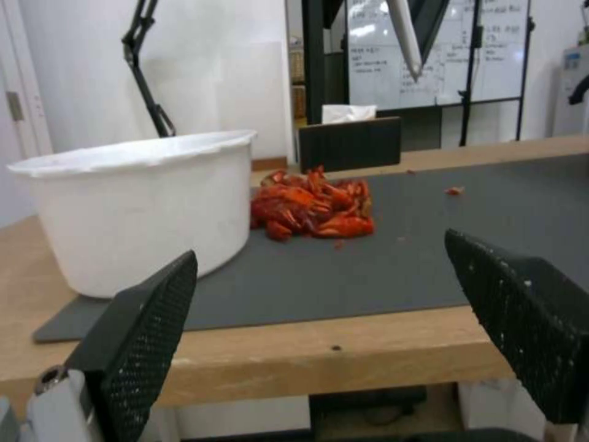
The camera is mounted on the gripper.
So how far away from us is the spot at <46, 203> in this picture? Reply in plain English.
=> The spot at <46, 203> is at a depth of 24.0 cm.
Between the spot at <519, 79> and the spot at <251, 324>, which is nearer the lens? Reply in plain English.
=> Looking at the spot at <251, 324> and the spot at <519, 79>, what sits nearer the lens is the spot at <251, 324>.
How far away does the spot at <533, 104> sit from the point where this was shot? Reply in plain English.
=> Measured from the camera, the spot at <533, 104> is 257.8 cm away.
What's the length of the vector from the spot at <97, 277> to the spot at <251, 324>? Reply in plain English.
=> The spot at <251, 324> lies at a distance from the spot at <97, 277> of about 14.6 cm.
